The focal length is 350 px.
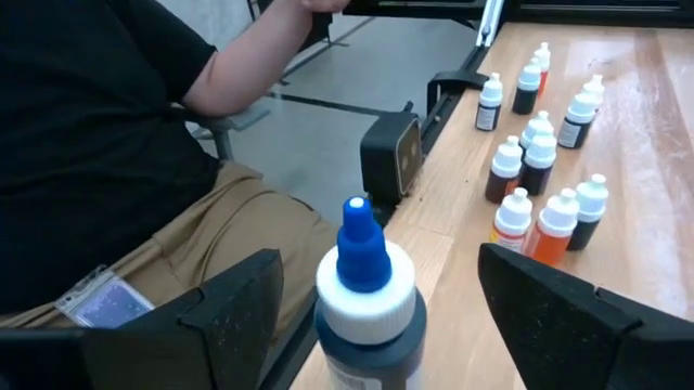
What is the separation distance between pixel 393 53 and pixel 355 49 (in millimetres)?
345

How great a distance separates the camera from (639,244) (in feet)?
0.680

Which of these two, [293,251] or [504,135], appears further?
[293,251]

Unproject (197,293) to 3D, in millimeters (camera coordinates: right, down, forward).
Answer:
(-31, 20, 73)

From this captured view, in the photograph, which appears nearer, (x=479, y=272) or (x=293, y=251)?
(x=479, y=272)

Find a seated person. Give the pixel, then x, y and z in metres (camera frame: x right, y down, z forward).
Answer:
(119, 141), at (-0.271, -0.067, 0.416)

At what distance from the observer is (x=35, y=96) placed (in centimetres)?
34.5

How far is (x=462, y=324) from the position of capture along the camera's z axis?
181 millimetres

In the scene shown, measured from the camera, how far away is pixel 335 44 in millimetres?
2910

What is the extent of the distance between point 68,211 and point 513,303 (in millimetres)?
446

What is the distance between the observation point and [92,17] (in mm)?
392

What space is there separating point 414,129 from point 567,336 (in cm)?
18.9

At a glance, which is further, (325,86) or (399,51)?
(399,51)

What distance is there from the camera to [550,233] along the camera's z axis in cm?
18.9

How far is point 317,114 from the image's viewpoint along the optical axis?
202.5 centimetres

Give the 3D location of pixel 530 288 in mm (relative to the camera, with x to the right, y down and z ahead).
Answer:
(42, 21, 82)

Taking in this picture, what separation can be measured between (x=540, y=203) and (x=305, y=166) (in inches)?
56.87

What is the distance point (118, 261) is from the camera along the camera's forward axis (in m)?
0.421
